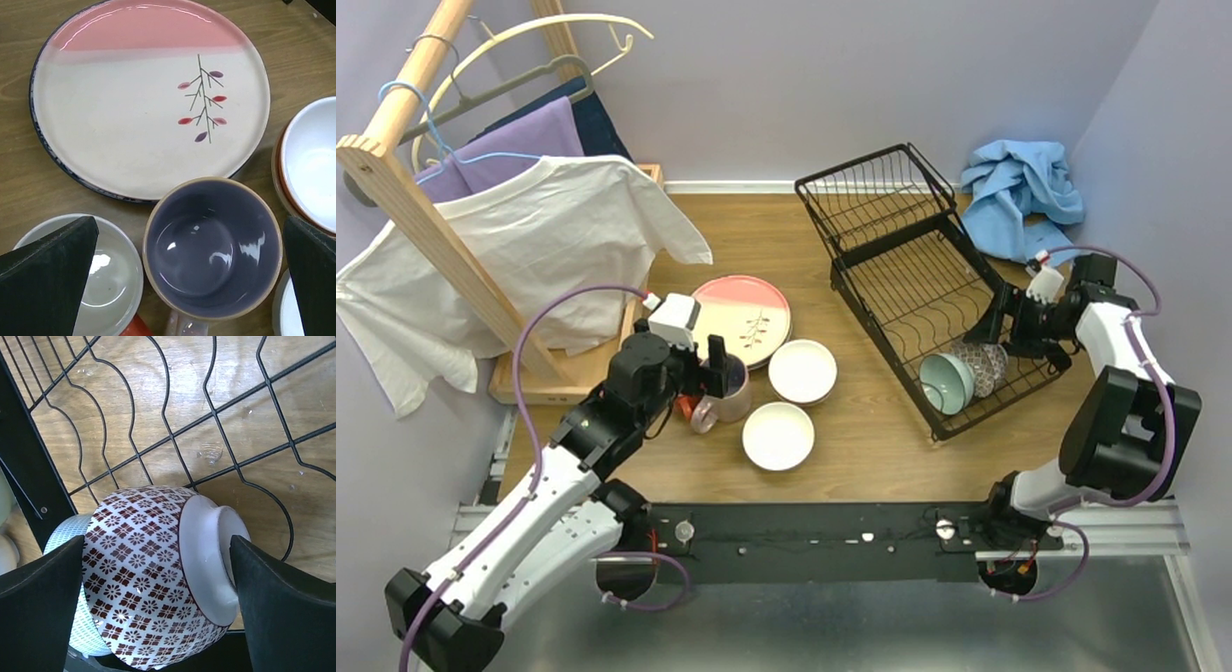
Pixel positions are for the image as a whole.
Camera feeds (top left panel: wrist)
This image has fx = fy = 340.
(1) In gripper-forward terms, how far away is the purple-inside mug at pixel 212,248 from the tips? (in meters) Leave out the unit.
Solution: 0.071
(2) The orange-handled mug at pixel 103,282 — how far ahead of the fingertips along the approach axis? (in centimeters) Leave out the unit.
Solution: 3.7
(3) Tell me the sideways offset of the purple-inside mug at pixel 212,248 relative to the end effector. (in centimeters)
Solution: right by 1.5
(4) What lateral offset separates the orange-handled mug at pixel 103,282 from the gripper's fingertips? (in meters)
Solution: left by 0.080
